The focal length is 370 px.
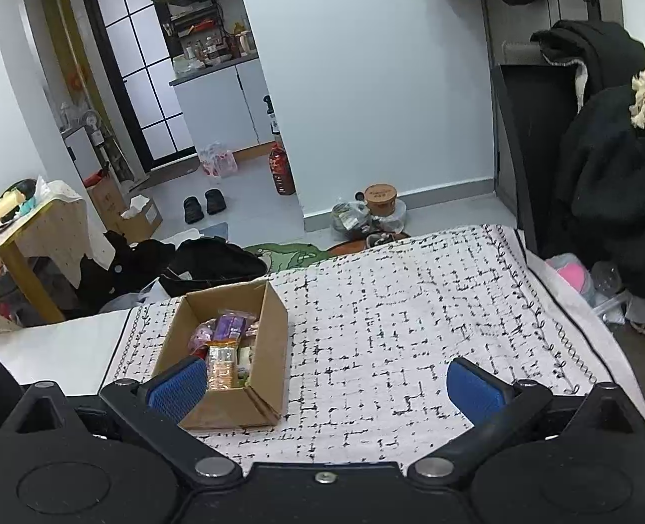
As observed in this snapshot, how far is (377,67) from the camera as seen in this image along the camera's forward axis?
4.448ft

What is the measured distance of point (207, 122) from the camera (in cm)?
256.8

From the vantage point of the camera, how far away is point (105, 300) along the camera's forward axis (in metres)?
1.516

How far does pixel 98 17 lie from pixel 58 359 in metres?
3.207

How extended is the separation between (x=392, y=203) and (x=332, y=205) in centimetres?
31.9

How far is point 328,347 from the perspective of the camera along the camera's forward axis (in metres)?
0.561

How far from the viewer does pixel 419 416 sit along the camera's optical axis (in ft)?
1.399

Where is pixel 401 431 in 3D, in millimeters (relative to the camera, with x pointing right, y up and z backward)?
(94, -202, -408)

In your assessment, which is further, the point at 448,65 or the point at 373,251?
the point at 448,65

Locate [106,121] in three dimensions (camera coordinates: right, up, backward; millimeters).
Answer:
(-1947, 1274, -2800)

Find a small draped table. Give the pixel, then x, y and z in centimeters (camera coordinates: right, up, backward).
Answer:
[15, 250], at (-99.2, 4.4, -90.6)

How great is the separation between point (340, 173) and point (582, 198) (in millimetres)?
1278

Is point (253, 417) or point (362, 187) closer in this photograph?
point (253, 417)

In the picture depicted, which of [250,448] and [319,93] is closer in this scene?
[250,448]

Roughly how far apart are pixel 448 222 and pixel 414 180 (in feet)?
0.841

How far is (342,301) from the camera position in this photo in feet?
2.064

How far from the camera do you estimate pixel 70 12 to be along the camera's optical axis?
2.211 m

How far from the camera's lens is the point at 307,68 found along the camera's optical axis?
4.459 feet
